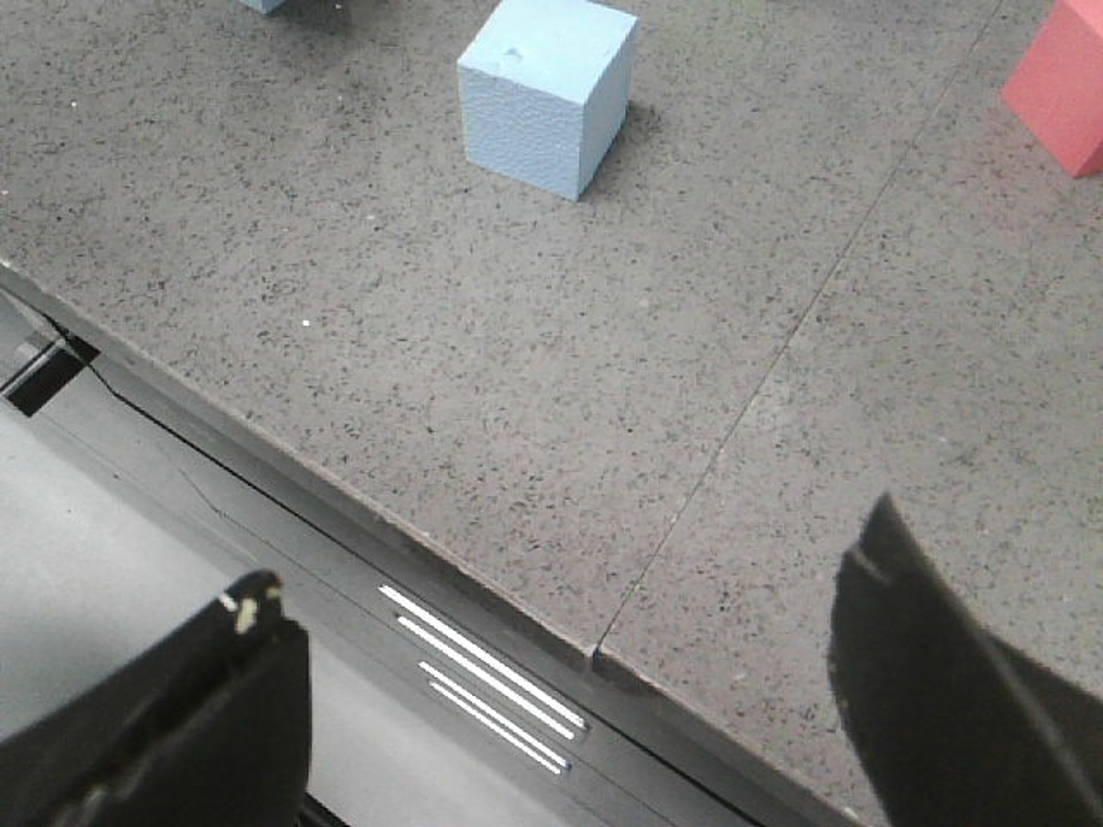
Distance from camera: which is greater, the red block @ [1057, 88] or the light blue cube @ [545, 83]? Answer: red block
